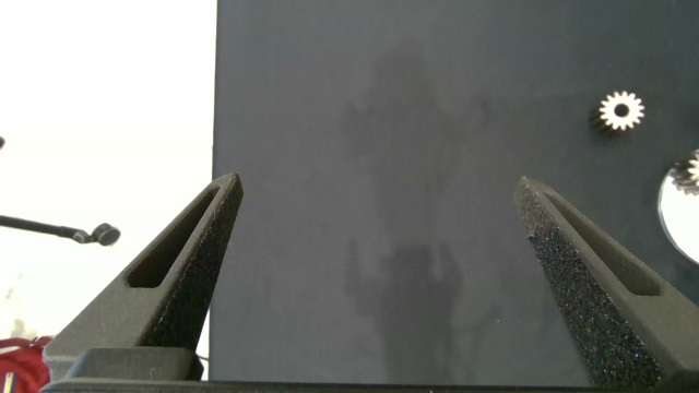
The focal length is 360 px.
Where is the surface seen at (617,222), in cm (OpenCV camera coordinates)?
(29.6, 2.9, 38.7)

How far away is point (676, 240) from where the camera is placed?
0.371m

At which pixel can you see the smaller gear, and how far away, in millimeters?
(620, 111), 380 millimeters

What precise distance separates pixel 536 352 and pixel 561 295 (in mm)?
358

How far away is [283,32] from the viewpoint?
1.566 feet

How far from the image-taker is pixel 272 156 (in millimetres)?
464

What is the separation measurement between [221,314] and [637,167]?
0.522 metres

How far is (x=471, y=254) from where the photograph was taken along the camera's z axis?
0.412 m

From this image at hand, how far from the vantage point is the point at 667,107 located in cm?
39.0

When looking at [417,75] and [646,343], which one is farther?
[417,75]

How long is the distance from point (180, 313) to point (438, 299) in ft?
1.232

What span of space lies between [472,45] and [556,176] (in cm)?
18.7

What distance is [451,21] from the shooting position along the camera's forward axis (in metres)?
0.441

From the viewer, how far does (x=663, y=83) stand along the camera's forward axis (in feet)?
1.288

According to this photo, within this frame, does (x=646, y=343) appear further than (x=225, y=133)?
No

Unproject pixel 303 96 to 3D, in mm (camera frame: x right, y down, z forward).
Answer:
(-60, -130, 464)

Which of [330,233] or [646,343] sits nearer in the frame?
[646,343]

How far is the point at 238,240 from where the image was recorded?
46.1 centimetres
